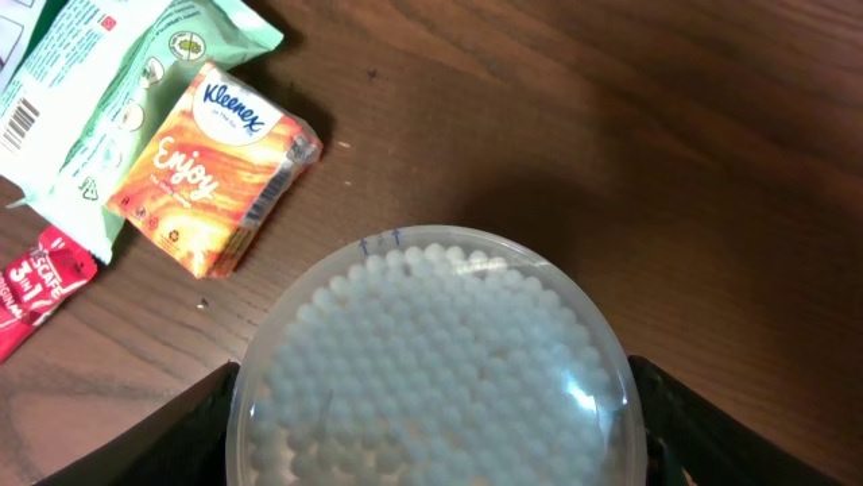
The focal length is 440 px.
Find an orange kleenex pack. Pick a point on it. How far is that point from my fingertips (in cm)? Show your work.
Where the fingertips would meet: pixel (426, 401), depth ≈ 9.5 cm
Orange kleenex pack: pixel (216, 159), depth ≈ 17.1 cm
Forward = object depth − fingertip depth = 17.1 − 9.5 = 7.6 cm
Right of the fingertips ≈ -8.3 cm
Down from the fingertips ≈ -6.7 cm
Total distance = √(forward² + right² + down²) = √(7.6² + (-8.3)² + (-6.7)²) = 13.1 cm
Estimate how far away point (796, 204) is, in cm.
19.2
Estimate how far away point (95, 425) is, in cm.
19.4
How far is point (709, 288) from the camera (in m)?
0.19
